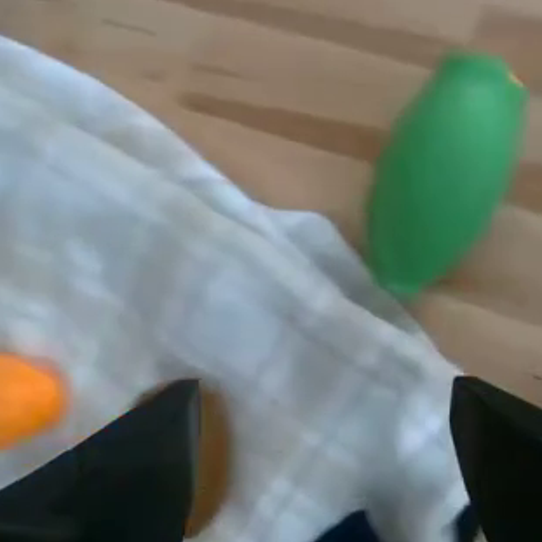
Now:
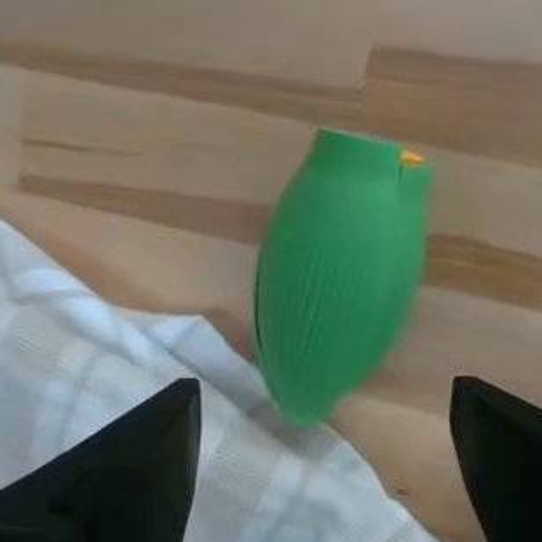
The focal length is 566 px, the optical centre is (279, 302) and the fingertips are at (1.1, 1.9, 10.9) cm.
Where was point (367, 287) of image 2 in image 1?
[468, 179]
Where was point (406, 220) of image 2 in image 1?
[505, 126]
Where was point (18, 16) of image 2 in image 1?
out of view
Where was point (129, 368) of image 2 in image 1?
[261, 241]
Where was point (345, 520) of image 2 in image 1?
[427, 375]
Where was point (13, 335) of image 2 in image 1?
[171, 204]
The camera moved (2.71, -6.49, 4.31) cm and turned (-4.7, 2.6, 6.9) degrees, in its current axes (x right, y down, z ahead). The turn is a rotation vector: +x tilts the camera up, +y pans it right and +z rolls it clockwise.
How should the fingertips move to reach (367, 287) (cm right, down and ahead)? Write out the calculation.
Match in image 1: (468, 179)
Lens distortion: small
With the camera's turn undone = (468, 179) rotated by (4.7, -2.6, -6.9) degrees = (425, 111)
Shift in y = 111 - 287 = -176 px
Pixels from centre = 111 - 302 = -191 px
Depth = (focal length · move down - pixels from centre · move ahead) / shift = (566 · (-6.49) - (-191) · 4.31) / (-176) = (-3673.34 - (-823.21)) / (-176) = -2850.13 / (-176) = 16.2 cm
Right of the camera = (x - centre x) · depth / focal length = (367 - 279) · 16.2 / 566 = 2.5 cm
Down from the camera = (y - centre y) · depth / focal length = (287 - 302) · 16.2 / 566 = -0.4 cm
Offset = (right, down, depth) - fingertips = (2.5, -0.4, 16.2) - (1.1, 1.9, 10.9) = (1.4, -2.3, 5.3) cm
Between the fingers? no
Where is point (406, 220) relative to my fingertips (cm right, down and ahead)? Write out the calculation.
Match in image 1: (505, 126)
Lens distortion: small
With the camera's turn undone = (505, 126) rotated by (4.7, -2.6, -6.9) degrees = (457, 52)
Shift in y = 52 - 220 = -168 px
Pixels from centre = 52 - 302 = -250 px
Depth = (focal length · move down - pixels from centre · move ahead) / shift = (566 · (-6.49) - (-250) · 4.31) / (-168) = (-3673.34 - (-1077.5)) / (-168) = -2595.84 / (-168) = 15.5 cm
Right of the camera = (x - centre x) · depth / focal length = (406 - 279) · 15.5 / 566 = 3.5 cm
Down from the camera = (y - centre y) · depth / focal length = (220 - 302) · 15.5 / 566 = -2.2 cm
Offset = (right, down, depth) - fingertips = (3.5, -2.2, 15.5) - (1.1, 1.9, 10.9) = (2.4, -4.1, 4.6) cm
Between the fingers? no
